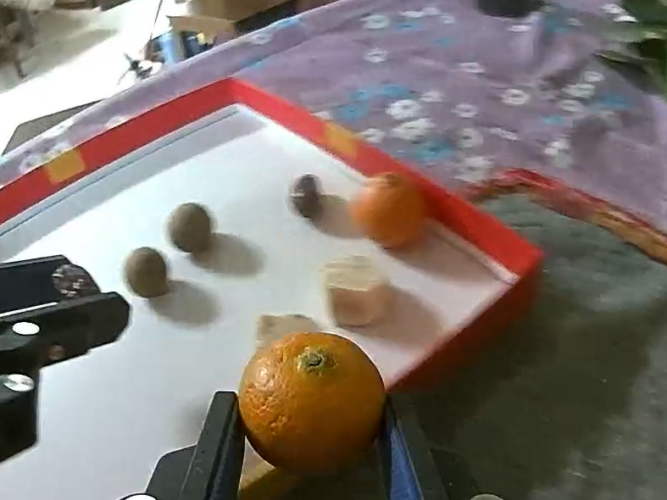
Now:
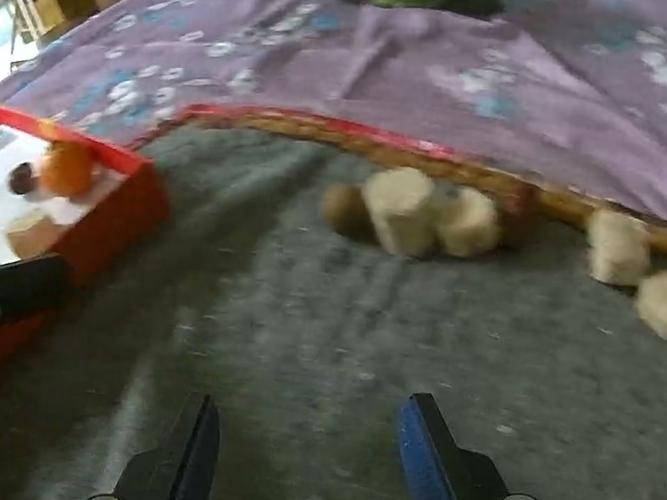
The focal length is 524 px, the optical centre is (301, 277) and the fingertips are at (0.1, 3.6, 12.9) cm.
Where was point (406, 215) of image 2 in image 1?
out of view
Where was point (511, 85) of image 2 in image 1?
out of view
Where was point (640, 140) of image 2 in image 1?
out of view
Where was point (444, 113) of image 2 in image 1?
out of view
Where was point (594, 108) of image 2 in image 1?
out of view
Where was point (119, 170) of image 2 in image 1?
[477, 244]
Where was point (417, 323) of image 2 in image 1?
out of view
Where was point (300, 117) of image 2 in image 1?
[652, 232]
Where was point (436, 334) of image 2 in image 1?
out of view
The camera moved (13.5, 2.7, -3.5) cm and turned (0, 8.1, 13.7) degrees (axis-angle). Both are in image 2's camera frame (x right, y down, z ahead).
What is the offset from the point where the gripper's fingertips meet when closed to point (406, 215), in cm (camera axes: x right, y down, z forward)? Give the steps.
In image 1: out of view, so can't triangulate
Depth by eye ≈ 19.6 cm
Right of the camera = (x - centre x) · depth / focal length = (406 - 301) · 19.6 / 524 = 3.9 cm
Down from the camera = (y - centre y) · depth / focal length = (215 - 277) · 19.6 / 524 = -2.3 cm
From the fingertips = (right, down, depth) - fingertips = (3.9, -2.3, 19.6) - (0.1, 3.6, 12.9) = (3.8, -5.9, 6.7) cm
Between the fingers? no
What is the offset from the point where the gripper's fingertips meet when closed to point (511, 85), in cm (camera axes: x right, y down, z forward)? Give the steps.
In image 1: out of view, so can't triangulate
Depth by eye ≈ 26.9 cm
Right of the camera ≈ 12.0 cm
Down from the camera ≈ -11.1 cm
From the fingertips = (right, down, depth) - fingertips = (12.0, -11.1, 26.9) - (0.1, 3.6, 12.9) = (11.9, -14.7, 14.0) cm
Between the fingers? no
